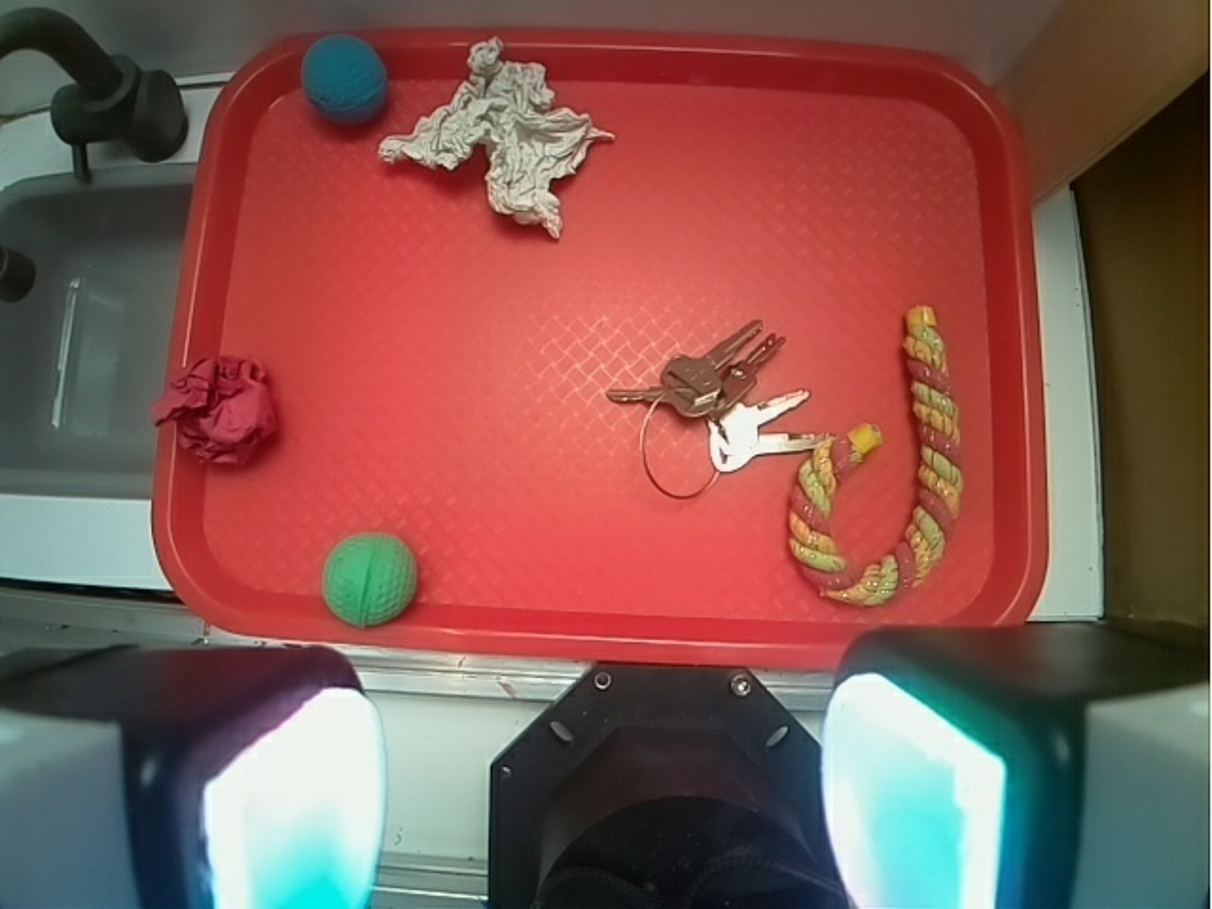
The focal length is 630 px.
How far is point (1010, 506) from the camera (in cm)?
27.9
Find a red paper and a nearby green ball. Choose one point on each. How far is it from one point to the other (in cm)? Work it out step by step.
Red paper: at (216, 411), depth ≈ 27.2 cm
Nearby green ball: at (366, 578), depth ≈ 26.5 cm
Difference across the image ≈ 10.1 cm
Depth difference = 27.2 - 26.5 = 0.7 cm
Total distance = √(difference across the image² + depth difference²) = √(10.1² + 0.7²) = 10.1 cm
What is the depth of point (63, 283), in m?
0.32
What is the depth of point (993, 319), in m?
0.29
